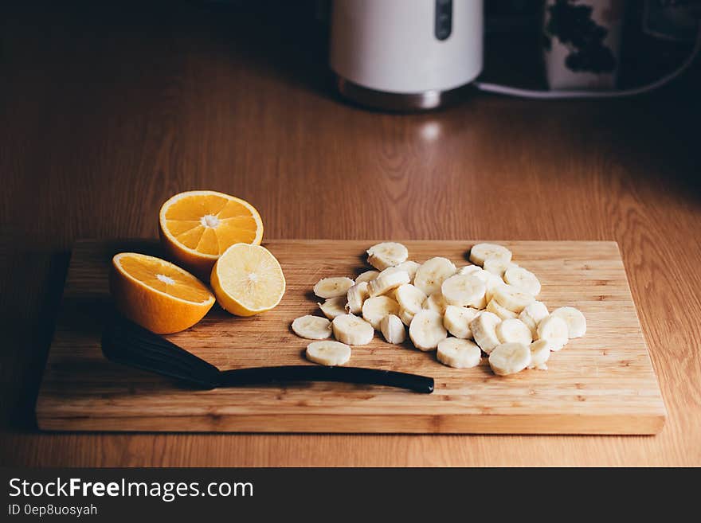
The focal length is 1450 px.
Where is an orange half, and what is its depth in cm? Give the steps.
Location: (158, 293)
Edge pixels: (111, 272), (205, 314)
Size in pixels = √((205 − 111)² + (314 − 272)²) = 103 px
Physical size ≈ 7.6 cm
Depth = focal length × physical size / size in pixels = 1450 × 7.6 / 103 = 107.0 cm
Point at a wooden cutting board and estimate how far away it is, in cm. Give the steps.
Location: (457, 397)
Edge pixels: (46, 364), (648, 359)
Size in pixels = √((648 − 46)² + (364 − 359)²) = 602 px
Physical size ≈ 43.4 cm
Depth = focal length × physical size / size in pixels = 1450 × 43.4 / 602 = 104.5 cm
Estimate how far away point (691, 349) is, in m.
1.112
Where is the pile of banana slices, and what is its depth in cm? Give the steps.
Location: (440, 311)
Edge pixels: (297, 318), (584, 318)
Size in pixels = 584 − 297 = 287 px
Physical size ≈ 21.5 cm
Depth = focal length × physical size / size in pixels = 1450 × 21.5 / 287 = 108.6 cm
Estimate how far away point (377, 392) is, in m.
1.032
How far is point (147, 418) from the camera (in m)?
1.019
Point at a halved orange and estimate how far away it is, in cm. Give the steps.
Location: (206, 228)
Edge pixels: (161, 235), (260, 219)
Size in pixels = √((260 − 161)² + (235 − 219)²) = 100 px
Physical size ≈ 7.9 cm
Depth = focal length × physical size / size in pixels = 1450 × 7.9 / 100 = 114.5 cm
